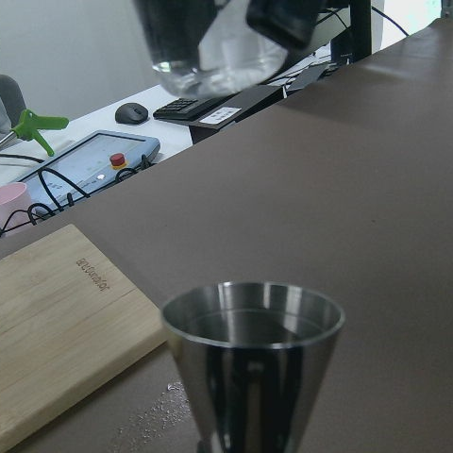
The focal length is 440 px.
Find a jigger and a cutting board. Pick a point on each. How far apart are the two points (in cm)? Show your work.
Jigger: at (274, 332), depth ~ 18.8 cm
Cutting board: at (49, 321), depth ~ 40.9 cm
Difference in the image plane ~ 18.3 cm
Depth difference = 40.9 - 18.8 = 22.1 cm
Distance = sqrt(difference in the image plane**2 + depth difference**2) = sqrt(18.3**2 + 22.1**2) = 28.7 cm
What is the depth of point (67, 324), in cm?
40.2
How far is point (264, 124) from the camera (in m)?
0.74
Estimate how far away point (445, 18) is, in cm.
105.1
